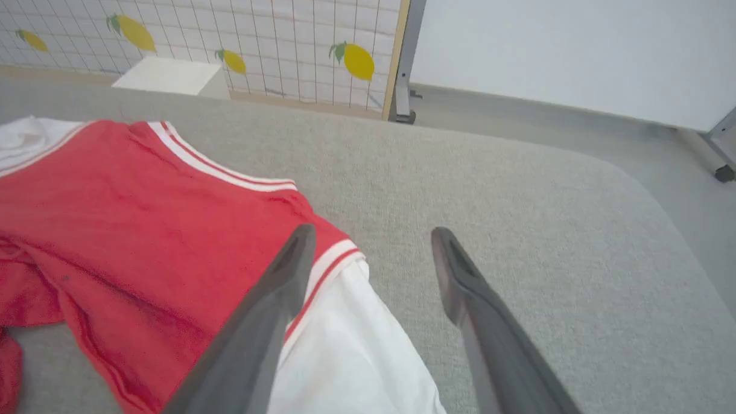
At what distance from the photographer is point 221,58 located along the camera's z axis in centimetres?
78.3

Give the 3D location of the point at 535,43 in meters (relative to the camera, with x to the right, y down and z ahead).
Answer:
(0.490, -0.479, 0.862)

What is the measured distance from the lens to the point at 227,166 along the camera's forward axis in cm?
26.8

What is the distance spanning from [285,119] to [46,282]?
242 millimetres

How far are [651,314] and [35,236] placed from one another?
443 millimetres

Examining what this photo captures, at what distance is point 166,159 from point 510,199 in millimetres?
322

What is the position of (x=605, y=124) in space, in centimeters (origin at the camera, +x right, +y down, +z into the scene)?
(86.7, -30.3, 107.6)

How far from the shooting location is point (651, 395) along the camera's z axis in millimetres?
192

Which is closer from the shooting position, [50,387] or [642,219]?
[50,387]

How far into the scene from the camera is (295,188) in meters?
0.256

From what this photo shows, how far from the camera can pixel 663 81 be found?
90.6 centimetres

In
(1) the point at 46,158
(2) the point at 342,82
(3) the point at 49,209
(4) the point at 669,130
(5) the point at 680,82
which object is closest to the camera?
(3) the point at 49,209

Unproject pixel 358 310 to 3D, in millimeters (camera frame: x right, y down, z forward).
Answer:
(-6, 67, 192)

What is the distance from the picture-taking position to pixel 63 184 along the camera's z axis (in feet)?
0.749

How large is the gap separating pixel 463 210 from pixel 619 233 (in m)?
0.159

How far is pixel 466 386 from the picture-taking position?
180 mm

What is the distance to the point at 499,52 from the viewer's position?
89.0cm

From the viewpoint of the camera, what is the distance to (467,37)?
86.5 cm

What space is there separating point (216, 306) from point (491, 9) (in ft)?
3.186

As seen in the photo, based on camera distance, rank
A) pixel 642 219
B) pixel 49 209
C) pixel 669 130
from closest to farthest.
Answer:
1. pixel 49 209
2. pixel 642 219
3. pixel 669 130

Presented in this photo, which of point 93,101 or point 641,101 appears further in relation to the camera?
point 641,101

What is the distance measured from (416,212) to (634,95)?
1145 mm
